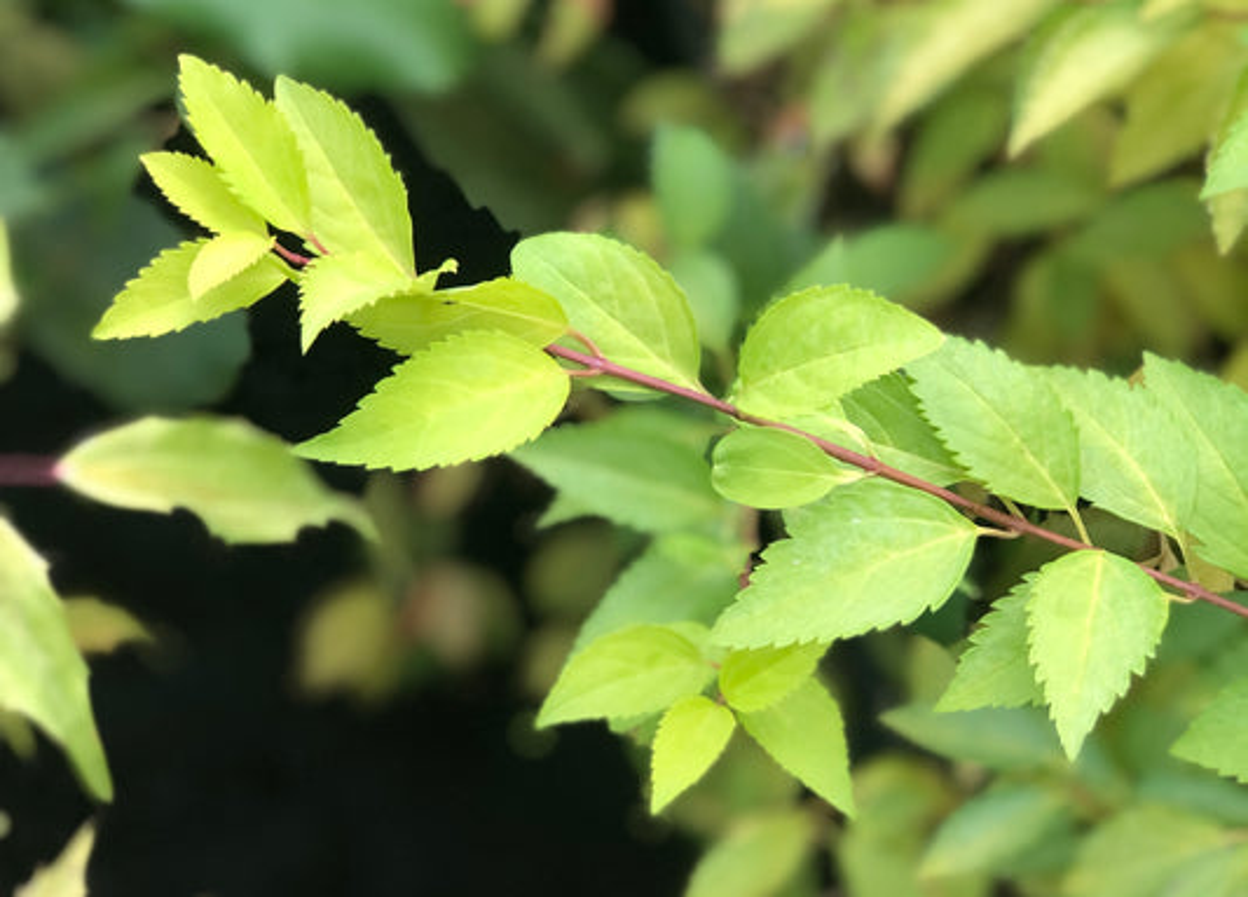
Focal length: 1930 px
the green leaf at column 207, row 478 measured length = 60 mm
